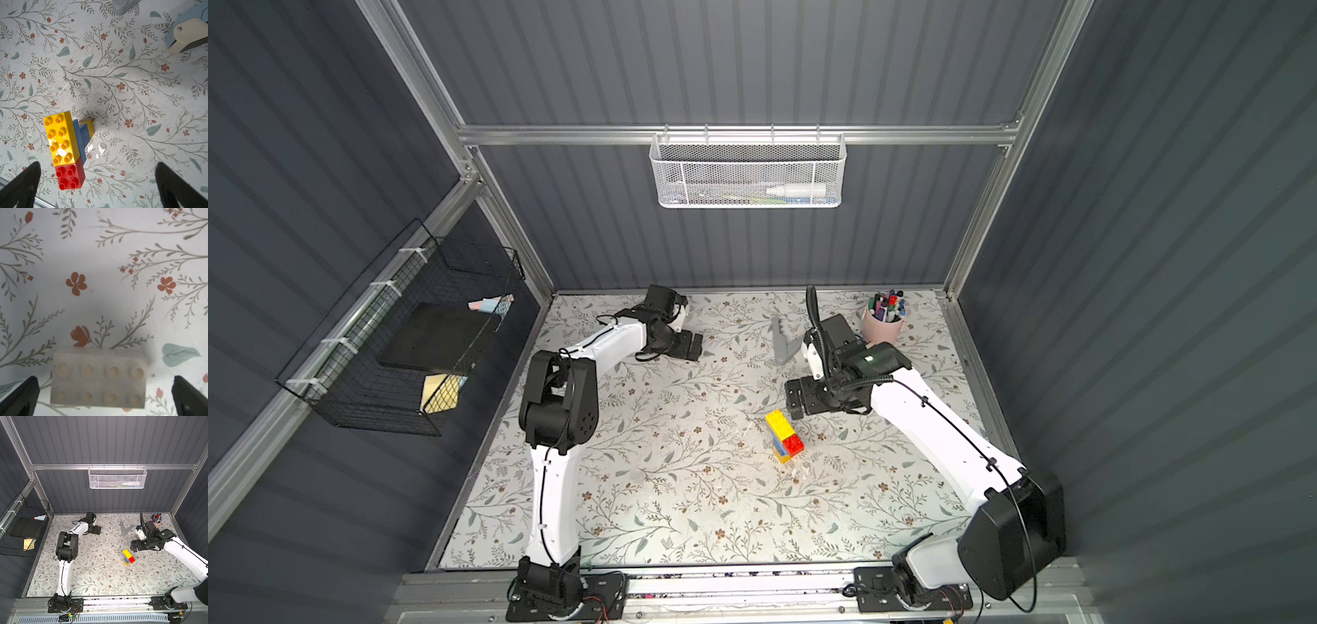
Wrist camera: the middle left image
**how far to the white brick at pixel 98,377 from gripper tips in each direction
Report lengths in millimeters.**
Estimate: 4 millimeters left, 6 millimeters up and 1 millimeter back.

